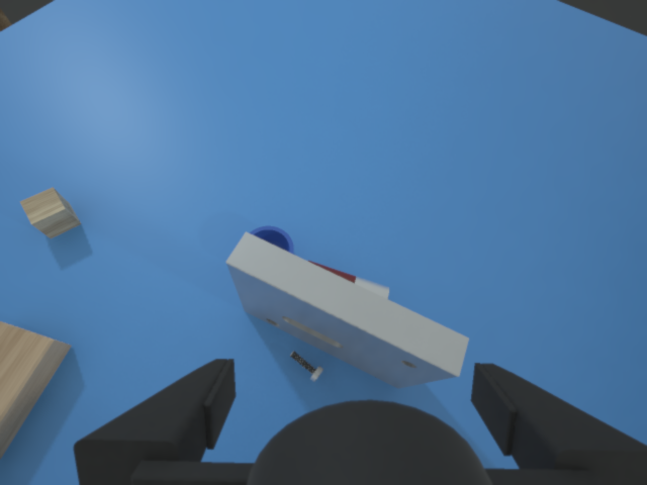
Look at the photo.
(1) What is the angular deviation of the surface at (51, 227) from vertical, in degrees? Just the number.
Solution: 0
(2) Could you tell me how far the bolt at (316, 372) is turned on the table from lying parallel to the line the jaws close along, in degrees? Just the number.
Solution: 36
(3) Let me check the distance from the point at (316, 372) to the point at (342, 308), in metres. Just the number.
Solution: 0.093
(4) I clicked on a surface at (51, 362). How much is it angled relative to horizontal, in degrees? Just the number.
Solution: 90
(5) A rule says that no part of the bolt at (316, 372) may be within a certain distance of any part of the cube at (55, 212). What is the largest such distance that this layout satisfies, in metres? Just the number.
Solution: 0.209
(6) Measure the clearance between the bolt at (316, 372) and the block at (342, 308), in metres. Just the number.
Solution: 0.010
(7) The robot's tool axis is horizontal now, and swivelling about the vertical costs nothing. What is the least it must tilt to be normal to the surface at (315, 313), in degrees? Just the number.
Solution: 0
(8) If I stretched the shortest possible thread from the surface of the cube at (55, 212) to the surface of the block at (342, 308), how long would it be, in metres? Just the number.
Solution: 0.160
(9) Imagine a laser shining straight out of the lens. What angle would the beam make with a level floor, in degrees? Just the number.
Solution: 63
